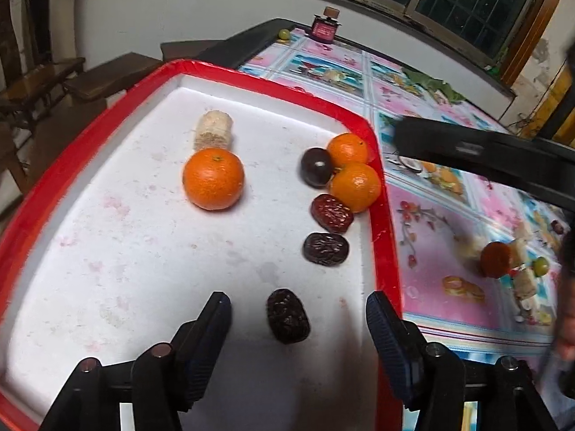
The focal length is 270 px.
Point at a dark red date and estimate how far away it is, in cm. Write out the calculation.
Pixel: (334, 217)
Endpoints: (312, 200), (348, 226)
Apparent size = sqrt((348 - 312)^2 + (226 - 200)^2) = 44 px
Physical size ≈ 2.9 cm
Depth = focal length * physical size / apparent size = 270 * 2.9 / 44 = 17.8 cm
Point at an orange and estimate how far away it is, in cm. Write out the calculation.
Pixel: (212, 175)
Endpoints: (182, 179), (244, 179)
Apparent size = 244 - 182 = 62 px
Physical size ≈ 3.5 cm
Depth = focal length * physical size / apparent size = 270 * 3.5 / 62 = 15.2 cm
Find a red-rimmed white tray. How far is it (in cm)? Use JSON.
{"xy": [105, 258], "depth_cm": 11.9}
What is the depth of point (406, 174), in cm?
26.5
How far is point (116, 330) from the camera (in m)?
0.101
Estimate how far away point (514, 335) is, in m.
0.177
